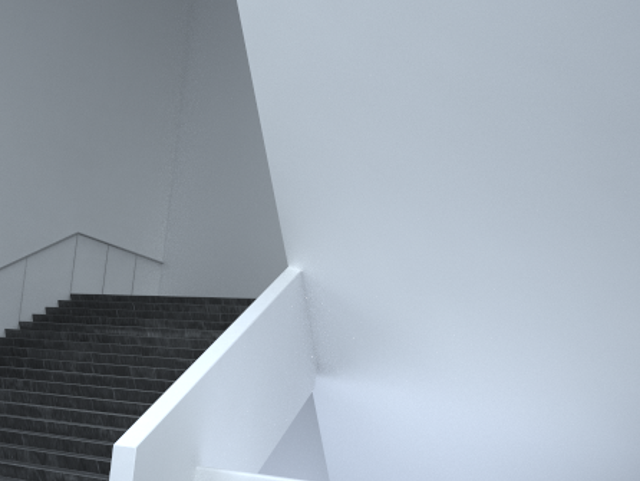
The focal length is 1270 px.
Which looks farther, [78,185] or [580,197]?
[78,185]

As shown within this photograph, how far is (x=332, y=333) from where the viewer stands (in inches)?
695

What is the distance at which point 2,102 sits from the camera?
20358mm

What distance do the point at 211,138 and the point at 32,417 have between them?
1043 centimetres

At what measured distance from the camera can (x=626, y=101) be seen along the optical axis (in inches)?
453

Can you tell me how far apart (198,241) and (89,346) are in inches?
263

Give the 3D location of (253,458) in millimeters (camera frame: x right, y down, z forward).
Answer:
(-805, 2630, 15223)

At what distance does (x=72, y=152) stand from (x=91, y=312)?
3.10 meters

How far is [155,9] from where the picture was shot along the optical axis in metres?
25.1

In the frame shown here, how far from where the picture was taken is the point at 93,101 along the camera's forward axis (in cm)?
2303

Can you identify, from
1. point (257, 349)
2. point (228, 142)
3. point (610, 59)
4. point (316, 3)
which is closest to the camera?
point (610, 59)

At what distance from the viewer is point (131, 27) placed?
24.2 metres

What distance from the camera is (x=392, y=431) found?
726 inches

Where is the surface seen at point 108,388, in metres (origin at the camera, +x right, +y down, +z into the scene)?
(-2.77, 1.93, 16.45)

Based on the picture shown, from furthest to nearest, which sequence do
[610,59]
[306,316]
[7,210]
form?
[7,210], [306,316], [610,59]

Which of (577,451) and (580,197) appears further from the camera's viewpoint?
(577,451)

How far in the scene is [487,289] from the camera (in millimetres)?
14678

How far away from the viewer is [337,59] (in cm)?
1362

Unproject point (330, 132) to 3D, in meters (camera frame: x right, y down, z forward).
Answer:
(0.12, -1.22, 14.57)

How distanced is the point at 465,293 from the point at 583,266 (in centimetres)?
197

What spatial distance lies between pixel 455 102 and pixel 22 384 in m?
7.92

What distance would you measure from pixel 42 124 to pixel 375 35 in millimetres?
9983

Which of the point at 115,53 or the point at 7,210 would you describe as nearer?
the point at 7,210
